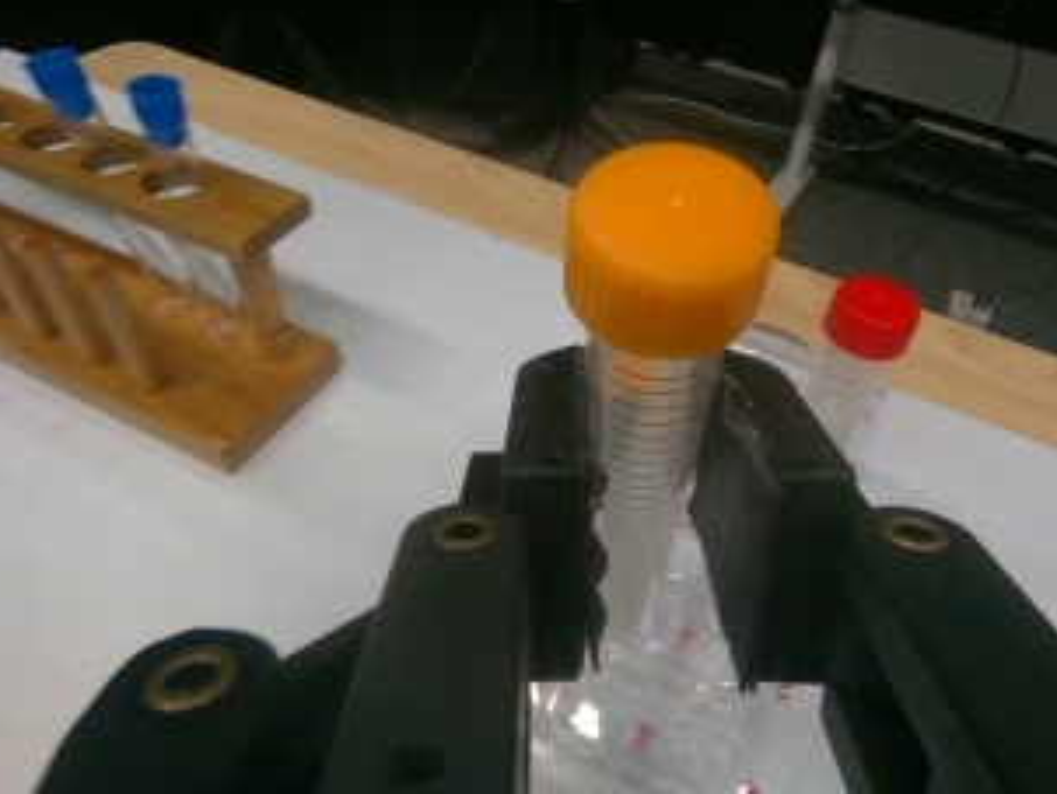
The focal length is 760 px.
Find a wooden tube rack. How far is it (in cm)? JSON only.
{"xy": [190, 365], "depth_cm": 30.1}
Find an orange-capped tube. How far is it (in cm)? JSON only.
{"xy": [677, 222], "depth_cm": 6.1}
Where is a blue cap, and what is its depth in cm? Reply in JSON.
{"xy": [54, 68], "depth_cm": 24.8}
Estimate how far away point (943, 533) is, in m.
0.069
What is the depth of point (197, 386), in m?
0.294
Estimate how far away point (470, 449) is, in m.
0.302
